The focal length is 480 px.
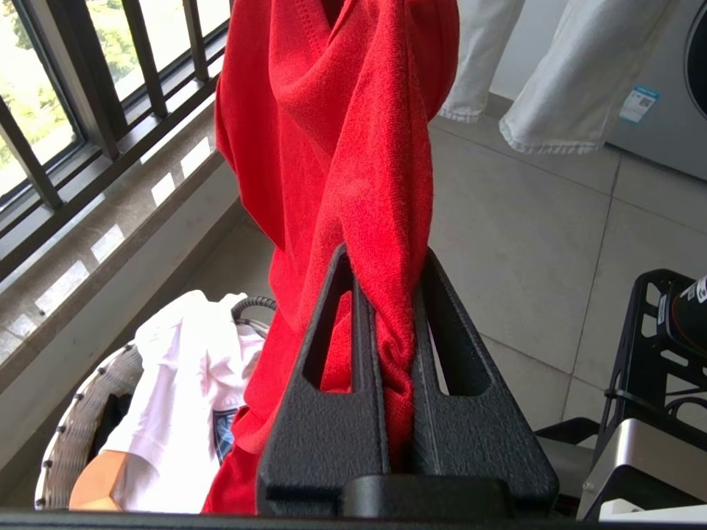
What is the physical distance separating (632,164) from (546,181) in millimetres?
313

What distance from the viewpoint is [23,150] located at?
0.645 meters

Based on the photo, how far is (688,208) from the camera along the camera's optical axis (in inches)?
54.95

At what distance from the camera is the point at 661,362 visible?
552 millimetres

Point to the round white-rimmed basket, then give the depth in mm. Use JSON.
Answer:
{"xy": [82, 427], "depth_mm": 586}

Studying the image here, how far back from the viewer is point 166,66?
35.81 inches

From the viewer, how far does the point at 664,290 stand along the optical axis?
60.2 centimetres

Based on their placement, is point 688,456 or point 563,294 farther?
point 563,294

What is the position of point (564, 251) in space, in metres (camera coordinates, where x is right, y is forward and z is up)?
(0.546, 1.259, 0.035)

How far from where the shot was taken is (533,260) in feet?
4.031

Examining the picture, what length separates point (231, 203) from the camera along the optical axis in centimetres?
106.1

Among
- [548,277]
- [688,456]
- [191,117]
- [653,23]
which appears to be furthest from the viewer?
[548,277]

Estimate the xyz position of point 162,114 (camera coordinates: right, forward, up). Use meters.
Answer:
(-0.347, 0.861, 0.273)

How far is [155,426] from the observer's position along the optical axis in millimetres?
582

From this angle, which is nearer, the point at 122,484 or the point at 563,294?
the point at 122,484

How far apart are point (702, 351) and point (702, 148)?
1087 mm

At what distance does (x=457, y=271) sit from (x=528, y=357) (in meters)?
0.257

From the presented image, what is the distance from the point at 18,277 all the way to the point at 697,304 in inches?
36.35
